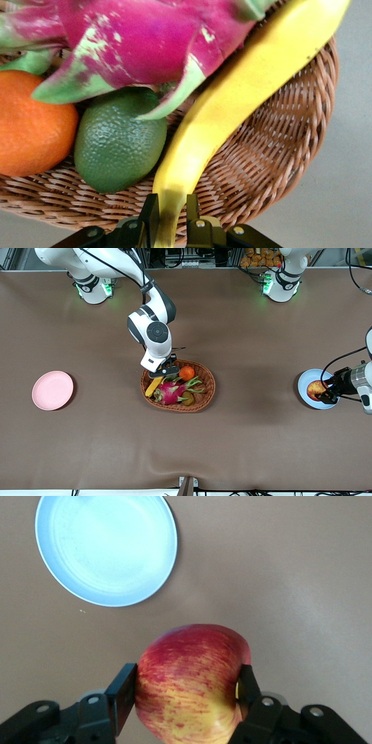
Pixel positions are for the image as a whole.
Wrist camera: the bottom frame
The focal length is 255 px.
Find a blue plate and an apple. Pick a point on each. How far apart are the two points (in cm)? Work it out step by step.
Blue plate: pixel (106, 534), depth ≈ 37.5 cm
Apple: pixel (192, 680), depth ≈ 12.2 cm
Gap in the image plane ≈ 18.6 cm
Depth gap = 37.5 - 12.2 = 25.3 cm
Distance = sqrt(gap in the image plane^2 + depth gap^2) = sqrt(18.6^2 + 25.3^2) = 31.4 cm
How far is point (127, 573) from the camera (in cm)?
38.9
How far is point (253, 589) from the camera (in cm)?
40.1
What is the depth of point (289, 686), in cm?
45.2
